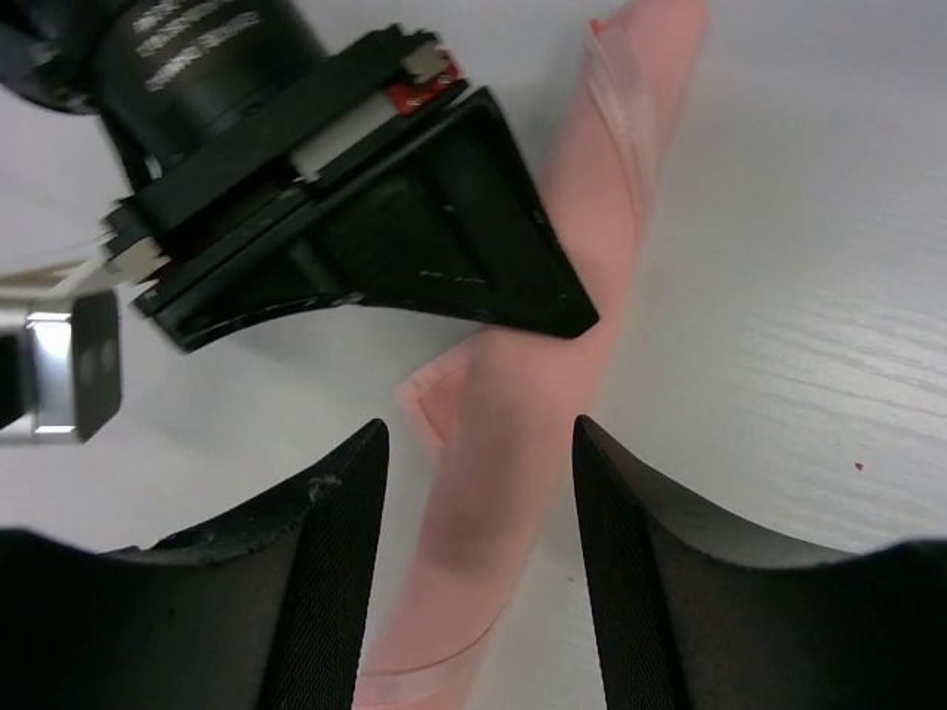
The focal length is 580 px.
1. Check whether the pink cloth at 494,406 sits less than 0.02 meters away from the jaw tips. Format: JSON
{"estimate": false}
